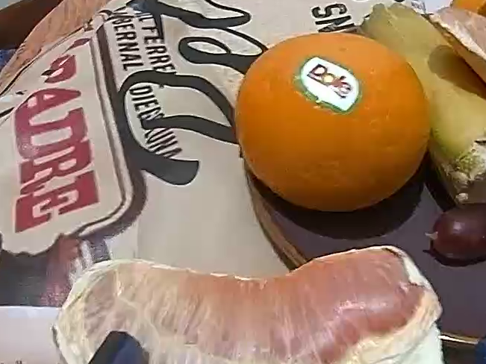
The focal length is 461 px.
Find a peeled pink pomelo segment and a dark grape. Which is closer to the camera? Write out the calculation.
Peeled pink pomelo segment: pixel (255, 353), depth ~ 11.3 cm
Dark grape: pixel (468, 230), depth ~ 14.5 cm
Comparison: 11.3 < 14.5
Closer to the camera: peeled pink pomelo segment
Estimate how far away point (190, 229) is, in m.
0.162
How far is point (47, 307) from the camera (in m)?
0.141
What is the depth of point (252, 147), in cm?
14.4
